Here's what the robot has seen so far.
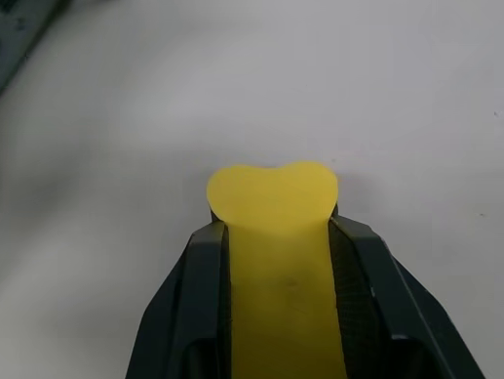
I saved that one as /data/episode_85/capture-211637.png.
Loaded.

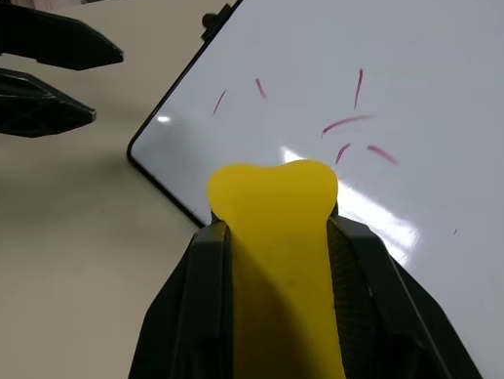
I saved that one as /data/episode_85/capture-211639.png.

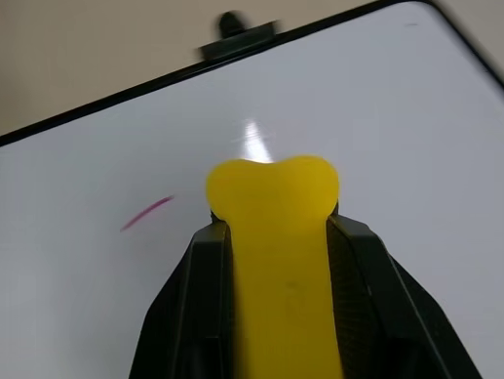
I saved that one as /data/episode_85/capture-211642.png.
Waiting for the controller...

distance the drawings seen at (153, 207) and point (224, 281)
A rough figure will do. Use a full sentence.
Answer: distance from the drawings seen at (153, 207) to point (224, 281) is roughly 6 cm
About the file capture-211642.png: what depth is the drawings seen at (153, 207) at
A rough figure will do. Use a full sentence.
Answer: The image puts the drawings seen at (153, 207) at a depth of 13 cm.
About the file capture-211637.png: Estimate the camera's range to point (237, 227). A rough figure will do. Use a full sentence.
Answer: Point (237, 227) appears at a camera distance of 9 cm.
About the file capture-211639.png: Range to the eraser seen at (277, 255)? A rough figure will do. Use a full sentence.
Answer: The eraser seen at (277, 255) sits 9 cm from the camera.
